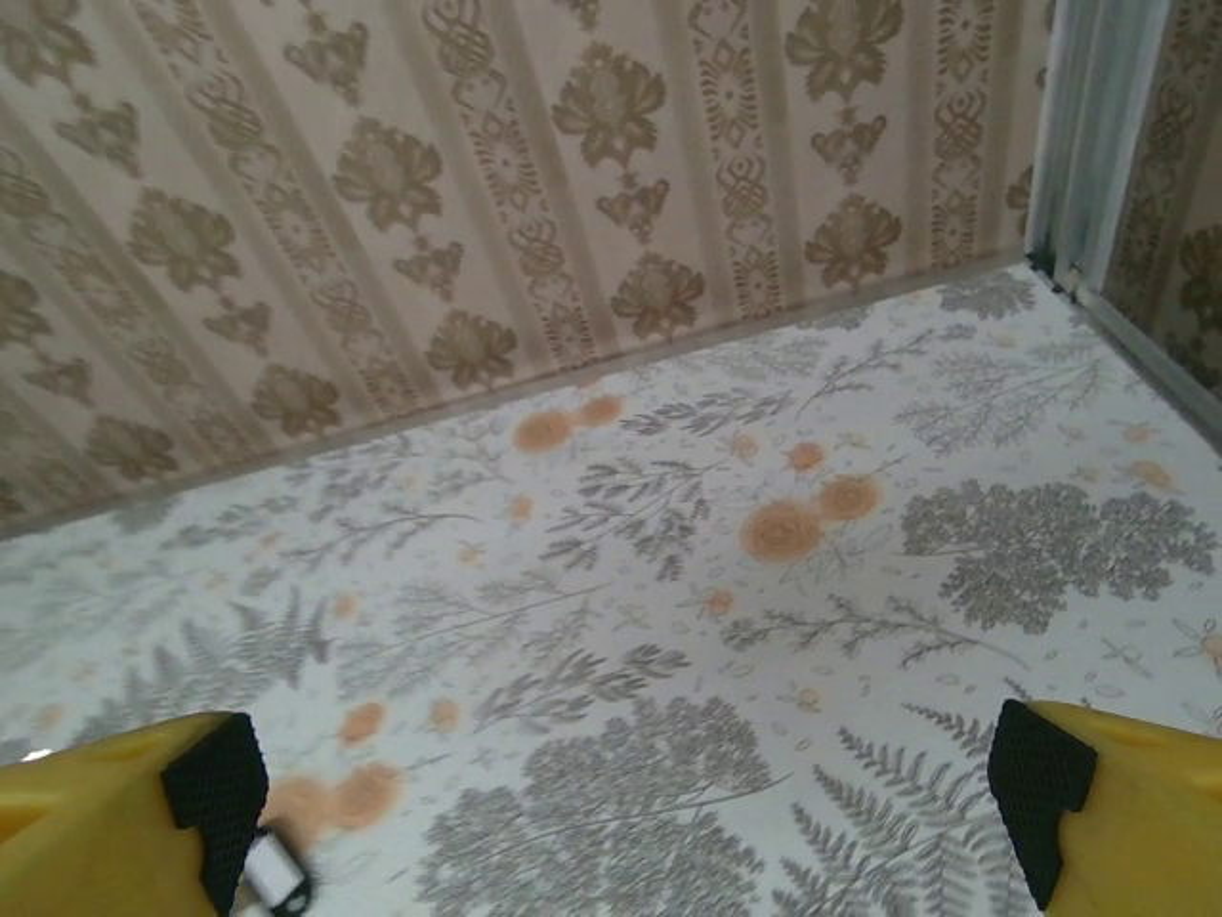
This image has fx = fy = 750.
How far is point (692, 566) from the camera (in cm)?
39.4
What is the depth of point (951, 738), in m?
0.301
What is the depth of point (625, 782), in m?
0.322
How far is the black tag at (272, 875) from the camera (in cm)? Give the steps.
Physical span: about 2.7 cm
Endpoints: (248, 888), (305, 859)
Span in the image = sqrt((305 - 248)^2 + (888 - 859)^2) = 64 px
Depth = focal length * physical span / span in the image = 750 * 2.7 / 64 = 31.6 cm
